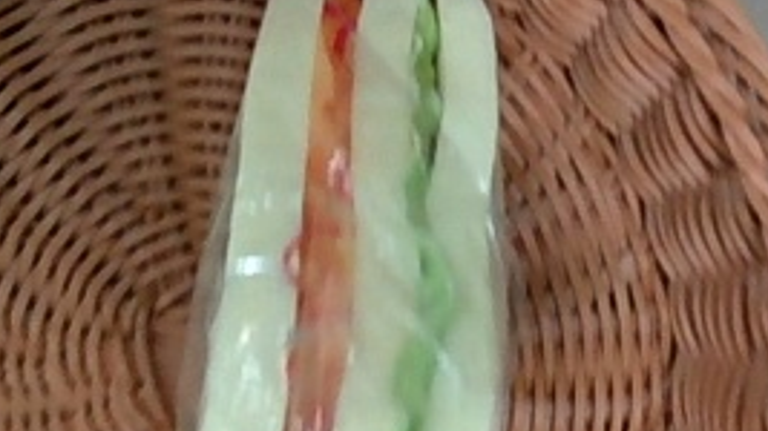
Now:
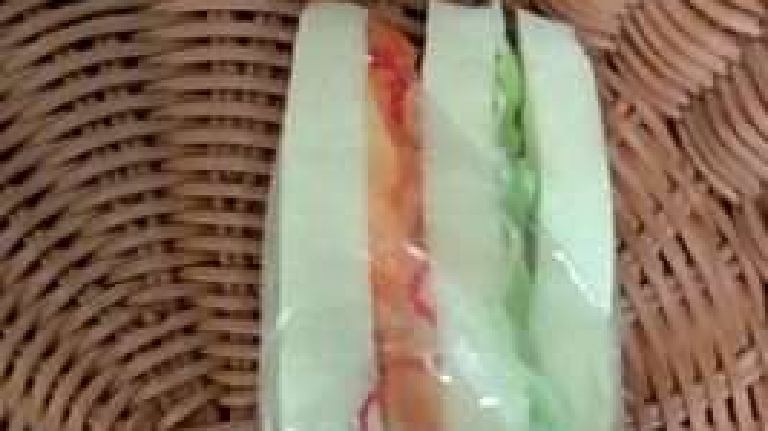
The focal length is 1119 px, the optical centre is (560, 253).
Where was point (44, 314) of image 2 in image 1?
[65, 214]
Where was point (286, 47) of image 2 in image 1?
[261, 3]
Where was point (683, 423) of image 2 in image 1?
[573, 311]
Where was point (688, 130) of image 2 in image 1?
[578, 75]
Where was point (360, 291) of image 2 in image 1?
[297, 175]
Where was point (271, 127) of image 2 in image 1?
[247, 65]
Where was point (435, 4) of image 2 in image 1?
out of view
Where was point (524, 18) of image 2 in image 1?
out of view
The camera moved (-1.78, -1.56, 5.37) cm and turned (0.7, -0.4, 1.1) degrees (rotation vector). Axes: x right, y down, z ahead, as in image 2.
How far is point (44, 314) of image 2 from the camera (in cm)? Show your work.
Same point in image 1: (65, 214)
Lens distortion: small
Without the rotation = (65, 214) rotated by (-0.7, 0.4, -1.1) degrees = (74, 237)
Shift in y = 237 - 314 = -77 px
Pixels from centre = 237 - 253 = -16 px
Depth = (focal length · move down - pixels from centre · move ahead) / shift = (1119 · (-1.56) - (-16) · 5.37) / (-77) = (-1745.64 - (-85.92)) / (-77) = -1659.72 / (-77) = 21.6 cm
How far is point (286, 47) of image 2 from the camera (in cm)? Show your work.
Same point in image 1: (261, 3)
Lens distortion: small
Without the rotation = (261, 3) rotated by (-0.7, 0.4, -1.1) degrees = (266, 23)
Shift in y = 23 - 47 = -24 px
Pixels from centre = 23 - 253 = -230 px
Depth = (focal length · move down - pixels from centre · move ahead) / shift = (1119 · (-1.56) - (-230) · 5.37) / (-24) = (-1745.64 - (-1235.1)) / (-24) = -510.54 / (-24) = 21.3 cm
